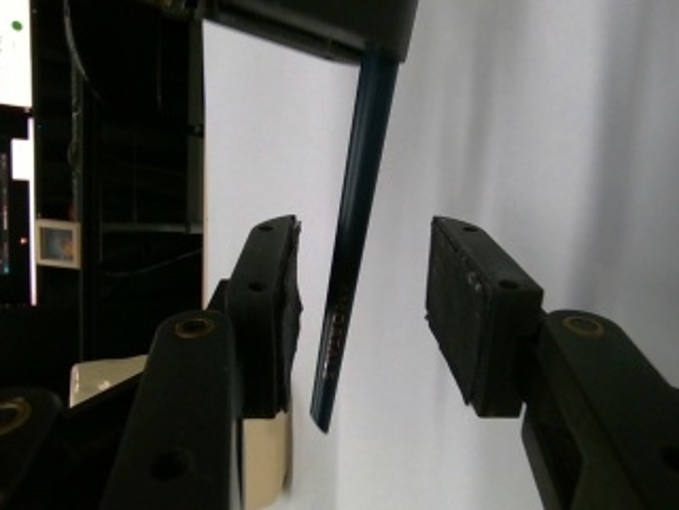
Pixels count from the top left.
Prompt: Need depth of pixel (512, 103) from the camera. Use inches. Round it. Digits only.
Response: 5

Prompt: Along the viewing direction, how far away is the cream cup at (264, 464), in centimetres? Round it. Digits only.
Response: 25

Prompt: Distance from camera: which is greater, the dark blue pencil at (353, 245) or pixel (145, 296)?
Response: pixel (145, 296)

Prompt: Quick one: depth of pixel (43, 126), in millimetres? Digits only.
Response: 1411

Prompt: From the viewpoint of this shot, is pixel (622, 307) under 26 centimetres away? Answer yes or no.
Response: yes

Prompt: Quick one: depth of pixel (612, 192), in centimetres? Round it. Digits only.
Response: 11

